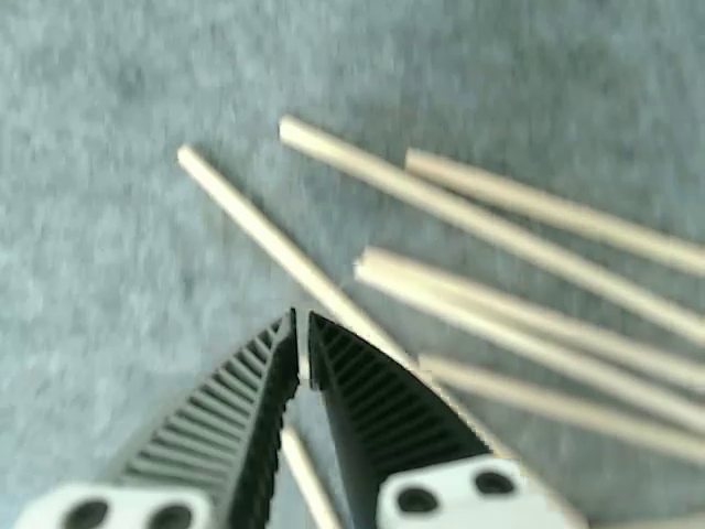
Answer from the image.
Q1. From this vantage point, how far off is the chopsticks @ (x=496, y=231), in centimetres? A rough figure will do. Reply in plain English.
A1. The range from the camera to the chopsticks @ (x=496, y=231) is 16 centimetres.

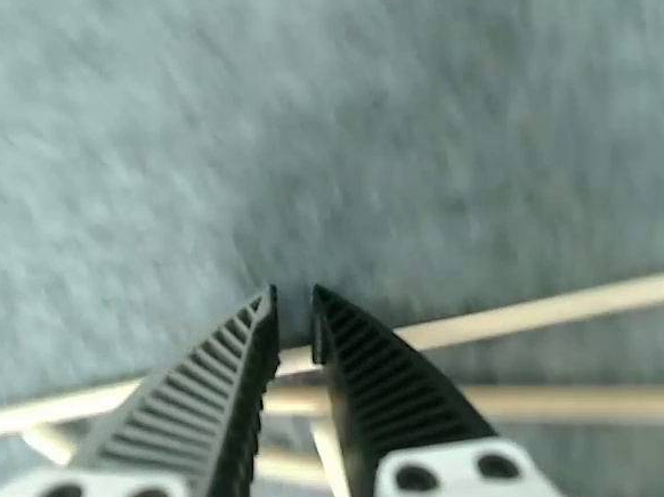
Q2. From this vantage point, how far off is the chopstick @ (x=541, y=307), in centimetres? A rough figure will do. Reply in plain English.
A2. The range from the camera to the chopstick @ (x=541, y=307) is 12 centimetres.

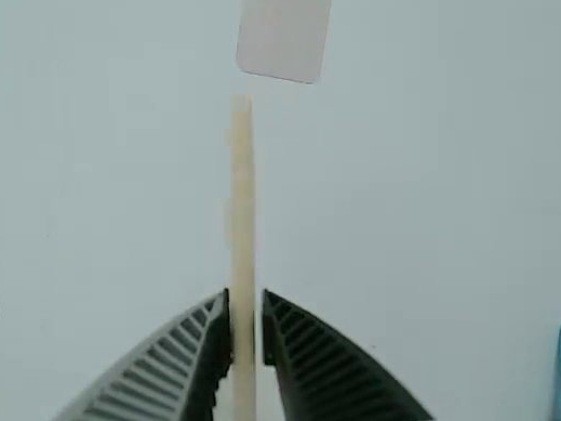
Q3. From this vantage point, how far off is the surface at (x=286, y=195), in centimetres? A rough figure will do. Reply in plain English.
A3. The range from the camera to the surface at (x=286, y=195) is 33 centimetres.

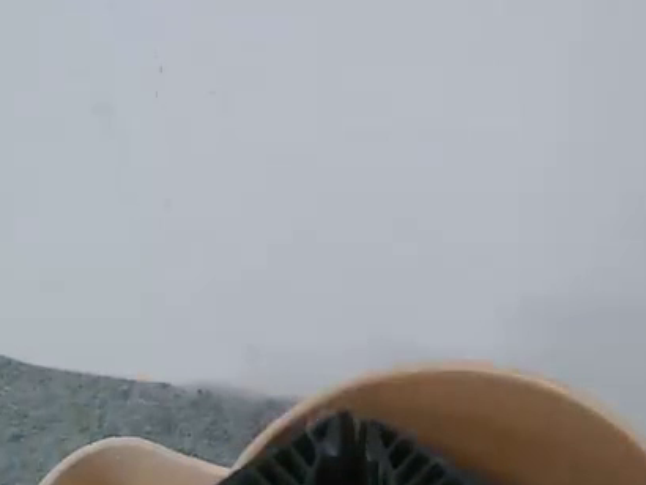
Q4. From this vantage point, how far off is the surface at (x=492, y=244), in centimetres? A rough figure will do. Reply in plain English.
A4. The range from the camera to the surface at (x=492, y=244) is 31 centimetres.

